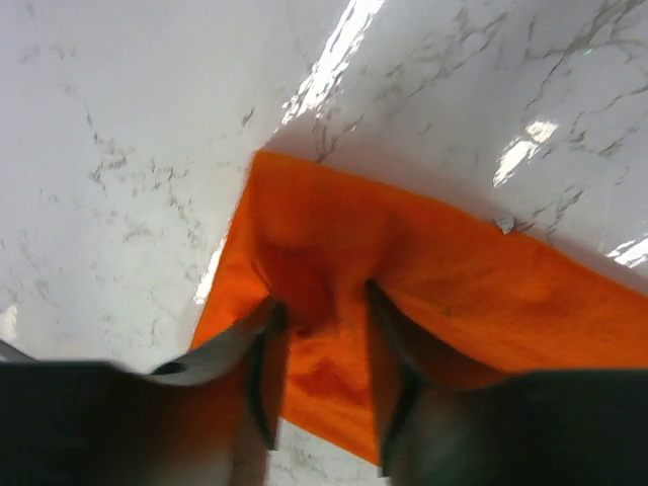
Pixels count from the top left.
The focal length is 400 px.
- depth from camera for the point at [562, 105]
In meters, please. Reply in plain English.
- From the viewpoint of this photo, the point at [562, 105] is 0.099 m away.
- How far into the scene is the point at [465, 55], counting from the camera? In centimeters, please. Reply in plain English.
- The point at [465, 55] has a depth from the camera of 9.9 cm.
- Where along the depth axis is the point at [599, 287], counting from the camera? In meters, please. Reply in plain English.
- The distance between the lens and the point at [599, 287] is 0.120 m.
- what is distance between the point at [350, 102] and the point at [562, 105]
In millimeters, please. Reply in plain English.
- The 3D distance between the point at [350, 102] and the point at [562, 105] comes to 55 mm.
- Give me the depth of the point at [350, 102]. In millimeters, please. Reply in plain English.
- The point at [350, 102] sits 114 mm from the camera.
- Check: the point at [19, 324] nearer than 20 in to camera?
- Yes
